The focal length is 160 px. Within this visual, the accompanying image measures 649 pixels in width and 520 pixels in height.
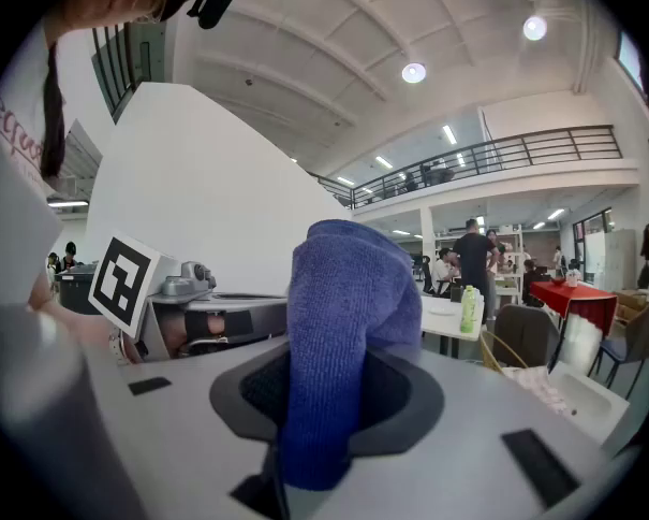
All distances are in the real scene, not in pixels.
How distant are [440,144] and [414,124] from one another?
2.370m

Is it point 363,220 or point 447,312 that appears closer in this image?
point 447,312

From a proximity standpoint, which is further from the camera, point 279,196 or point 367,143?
point 367,143

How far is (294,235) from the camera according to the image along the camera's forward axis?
2.306 metres

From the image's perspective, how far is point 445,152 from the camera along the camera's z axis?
4828 millimetres

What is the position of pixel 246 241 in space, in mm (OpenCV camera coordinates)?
(-960, -227, 1864)

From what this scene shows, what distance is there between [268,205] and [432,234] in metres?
3.552

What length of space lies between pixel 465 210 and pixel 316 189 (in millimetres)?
3877

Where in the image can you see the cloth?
(343, 313)

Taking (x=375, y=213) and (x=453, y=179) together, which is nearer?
(x=453, y=179)

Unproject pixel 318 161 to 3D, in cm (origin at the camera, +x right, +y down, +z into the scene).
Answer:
(-31.3, -453.4, 675.3)

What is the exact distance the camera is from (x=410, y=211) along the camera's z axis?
3.786 meters

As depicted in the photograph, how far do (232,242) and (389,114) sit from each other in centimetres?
572.6

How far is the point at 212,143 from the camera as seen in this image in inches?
59.79

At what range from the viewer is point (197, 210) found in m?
1.471

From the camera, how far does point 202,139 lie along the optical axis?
55.59 inches

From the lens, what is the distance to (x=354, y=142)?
199.44 inches

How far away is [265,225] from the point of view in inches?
79.83
